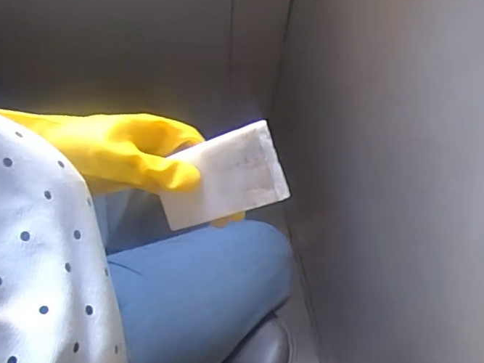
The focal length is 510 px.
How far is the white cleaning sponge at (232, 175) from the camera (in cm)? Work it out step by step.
Edges: (159, 197), (278, 157)
Real size ≈ 9.2 cm
Apparent size = √((278 − 159)² + (197 − 157)²) = 126 px
Distance = focal length × real size ÷ apparent size = 510 × 9.2 ÷ 126 = 37.2 cm
